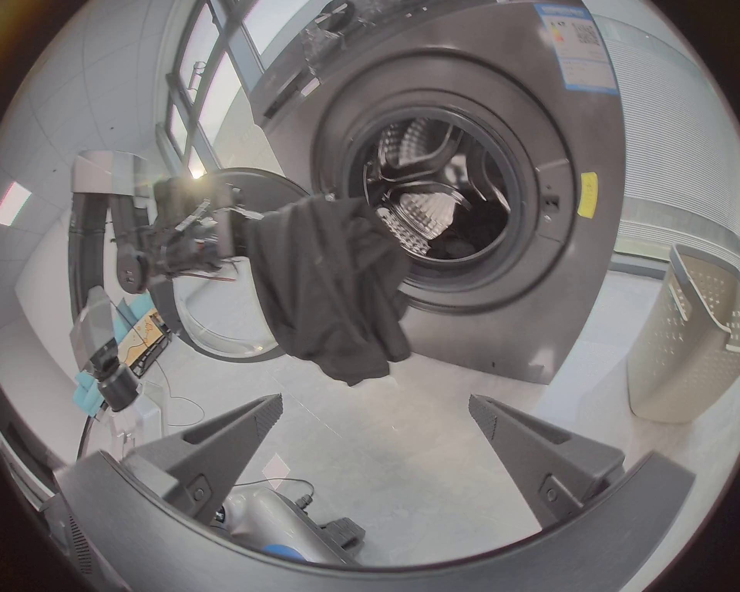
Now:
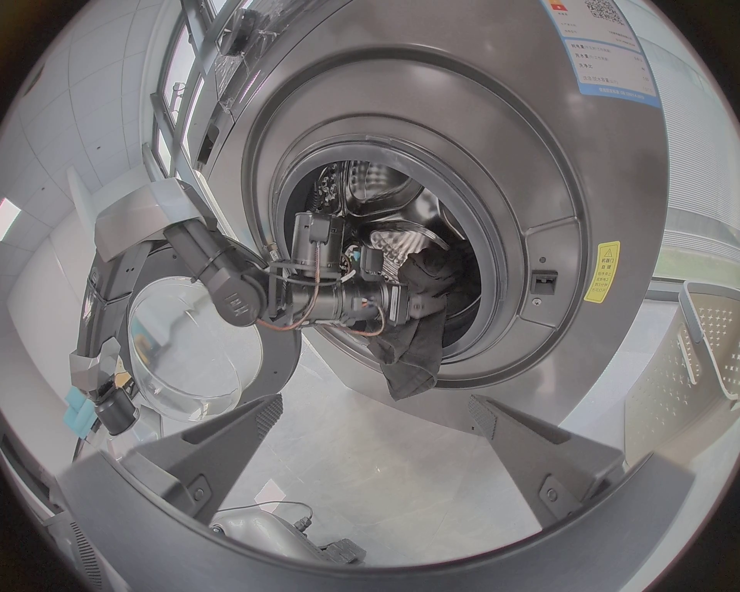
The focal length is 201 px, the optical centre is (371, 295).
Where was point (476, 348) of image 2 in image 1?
[504, 266]
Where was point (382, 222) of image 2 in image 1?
[413, 186]
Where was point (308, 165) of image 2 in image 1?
[386, 119]
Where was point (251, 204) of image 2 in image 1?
[317, 152]
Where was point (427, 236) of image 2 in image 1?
[454, 197]
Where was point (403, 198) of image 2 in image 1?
[435, 163]
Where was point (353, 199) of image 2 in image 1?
[387, 165]
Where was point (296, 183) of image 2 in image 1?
[372, 132]
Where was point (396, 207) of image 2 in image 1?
[428, 171]
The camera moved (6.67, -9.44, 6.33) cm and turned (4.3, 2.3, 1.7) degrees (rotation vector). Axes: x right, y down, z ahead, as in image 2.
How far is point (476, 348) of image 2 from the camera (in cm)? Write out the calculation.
Match in image 1: (504, 266)
Lens distortion: too large to triangulate
Estimated depth ~ 22.3 cm
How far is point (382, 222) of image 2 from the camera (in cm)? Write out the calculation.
Match in image 1: (413, 186)
Lens distortion: too large to triangulate
Estimated depth ~ 52.0 cm
